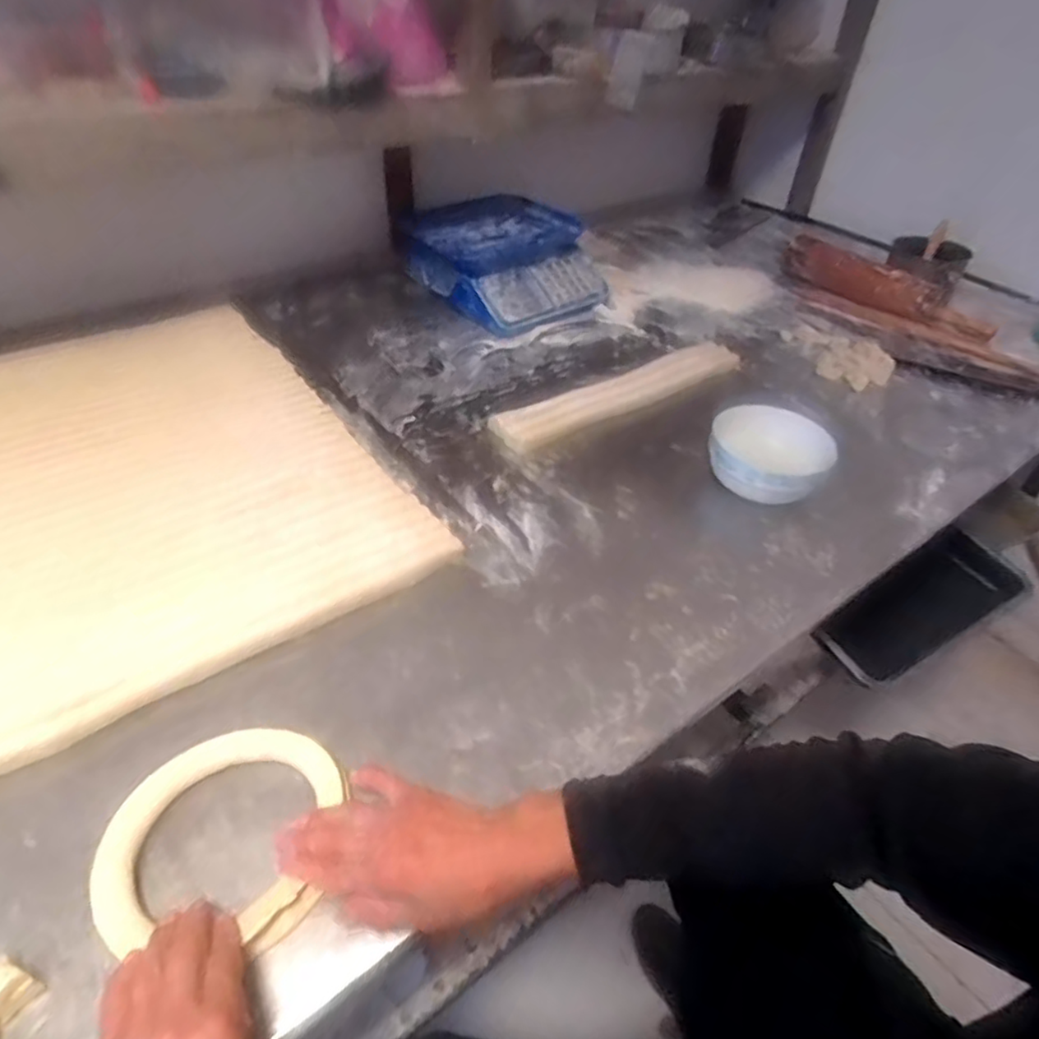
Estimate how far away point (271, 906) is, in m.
0.464
